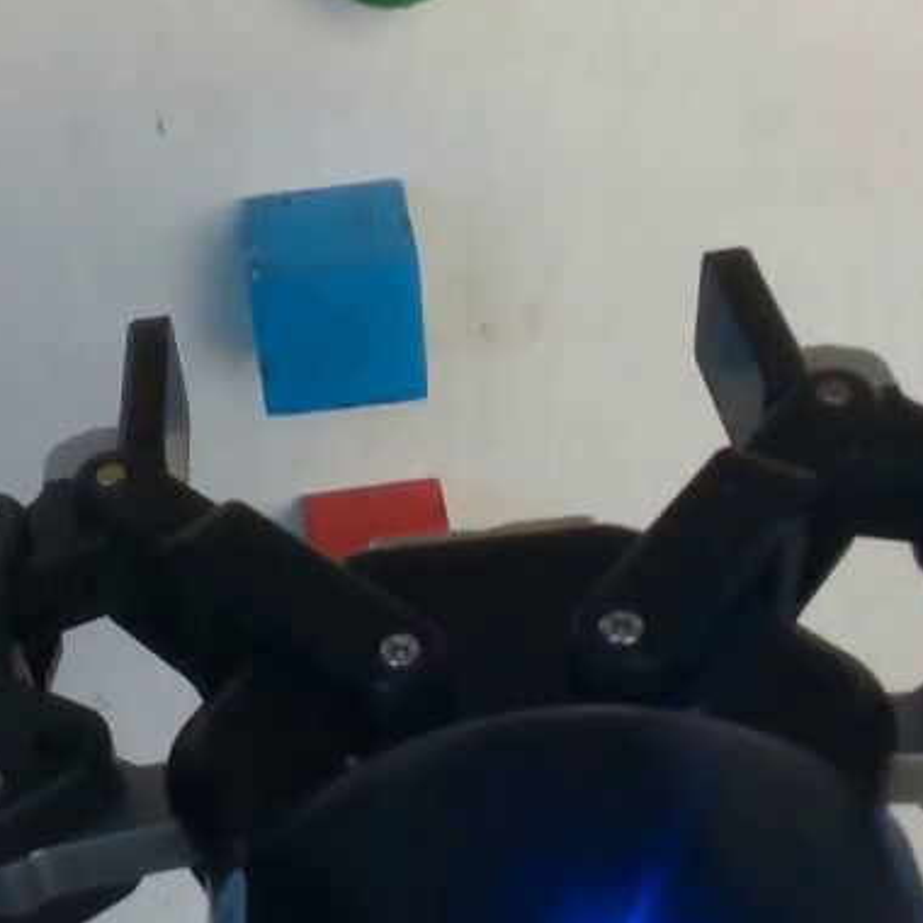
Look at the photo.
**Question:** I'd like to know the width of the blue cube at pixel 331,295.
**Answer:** 4.9 centimetres

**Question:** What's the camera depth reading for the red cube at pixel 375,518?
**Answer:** 50.9 centimetres

